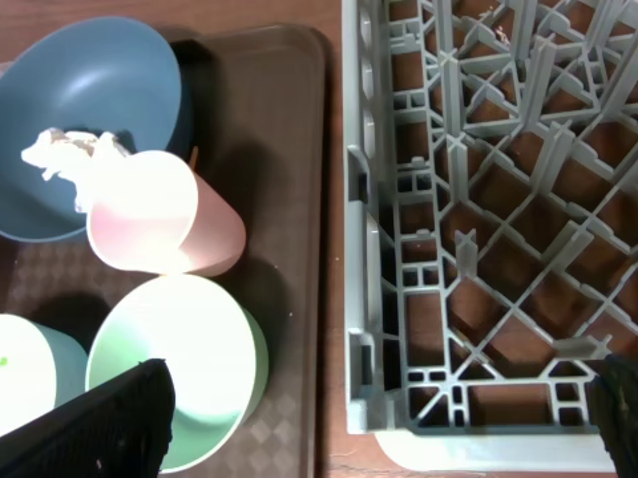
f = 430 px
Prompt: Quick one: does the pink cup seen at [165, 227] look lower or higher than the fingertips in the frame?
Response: In the frame, the pink cup seen at [165, 227] appears higher than the fingertips.

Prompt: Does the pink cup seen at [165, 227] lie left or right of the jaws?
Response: Going by the photo, left.

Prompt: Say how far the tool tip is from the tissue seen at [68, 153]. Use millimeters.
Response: The gap is 392 mm.

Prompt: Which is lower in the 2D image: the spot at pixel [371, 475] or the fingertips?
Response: The spot at pixel [371, 475] is lower in the 2D image.

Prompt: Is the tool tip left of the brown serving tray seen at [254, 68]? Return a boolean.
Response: False

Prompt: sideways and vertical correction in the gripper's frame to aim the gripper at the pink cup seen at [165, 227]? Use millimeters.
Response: Shift 146 mm left and 46 mm down.

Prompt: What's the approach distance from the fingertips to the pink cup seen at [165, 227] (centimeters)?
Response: Approx. 19.8 cm.

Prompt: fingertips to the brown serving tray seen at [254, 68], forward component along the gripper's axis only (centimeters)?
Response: 33.5 cm ahead.

